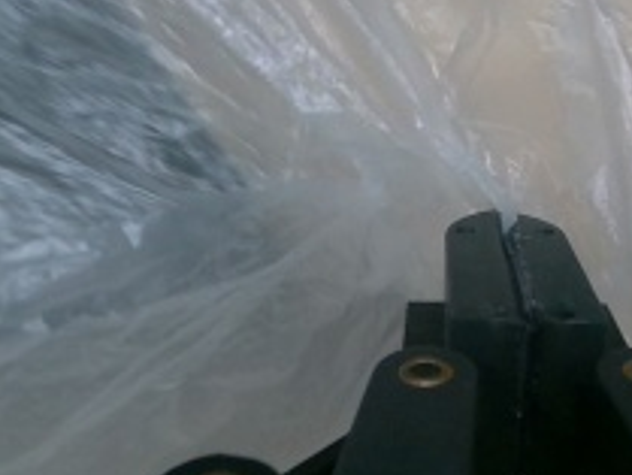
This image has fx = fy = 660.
i need the depth for pixel (600,234)
(Unit: cm)

13.6 centimetres.

i need the depth for pixel (497,152)
(Unit: cm)

14.2 centimetres.

i need the depth for pixel (518,92)
(Unit: cm)

15.2 centimetres.

i need the depth for pixel (560,49)
(Unit: cm)

15.4 centimetres.

